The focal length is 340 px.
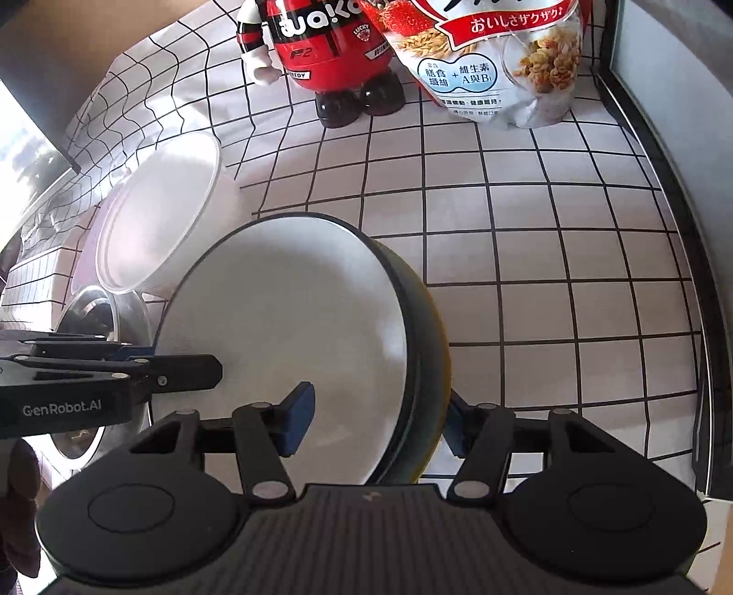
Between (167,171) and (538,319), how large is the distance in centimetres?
33.3

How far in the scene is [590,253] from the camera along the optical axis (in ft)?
0.639

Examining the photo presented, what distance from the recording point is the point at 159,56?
283mm

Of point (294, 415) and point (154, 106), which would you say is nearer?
point (294, 415)

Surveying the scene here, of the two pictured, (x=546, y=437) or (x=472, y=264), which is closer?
(x=546, y=437)

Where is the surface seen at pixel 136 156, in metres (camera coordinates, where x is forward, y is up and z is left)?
(0.363, 0.216, 0.330)

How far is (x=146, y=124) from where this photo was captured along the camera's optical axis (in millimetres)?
342

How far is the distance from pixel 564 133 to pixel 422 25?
15.2 cm

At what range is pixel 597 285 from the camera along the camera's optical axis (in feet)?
0.612

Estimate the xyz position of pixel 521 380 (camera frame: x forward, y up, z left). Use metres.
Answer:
(0.183, -0.042, -0.089)

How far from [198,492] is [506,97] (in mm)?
288

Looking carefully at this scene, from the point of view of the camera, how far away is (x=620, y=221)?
0.194m

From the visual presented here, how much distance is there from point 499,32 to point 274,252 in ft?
0.709

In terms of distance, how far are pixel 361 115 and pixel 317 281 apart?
0.762 feet

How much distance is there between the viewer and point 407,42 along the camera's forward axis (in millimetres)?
192

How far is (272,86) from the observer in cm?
31.3

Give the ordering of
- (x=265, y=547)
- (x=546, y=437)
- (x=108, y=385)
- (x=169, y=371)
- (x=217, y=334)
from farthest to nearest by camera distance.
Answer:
(x=217, y=334)
(x=169, y=371)
(x=108, y=385)
(x=546, y=437)
(x=265, y=547)

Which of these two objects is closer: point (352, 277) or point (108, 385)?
point (108, 385)

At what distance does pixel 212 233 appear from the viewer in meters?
0.217

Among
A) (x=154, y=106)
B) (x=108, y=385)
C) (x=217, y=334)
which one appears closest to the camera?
(x=108, y=385)

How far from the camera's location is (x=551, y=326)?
0.617ft

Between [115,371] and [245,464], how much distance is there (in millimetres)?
95

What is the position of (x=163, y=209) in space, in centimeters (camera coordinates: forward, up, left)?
(28.2, 9.8, 20.4)
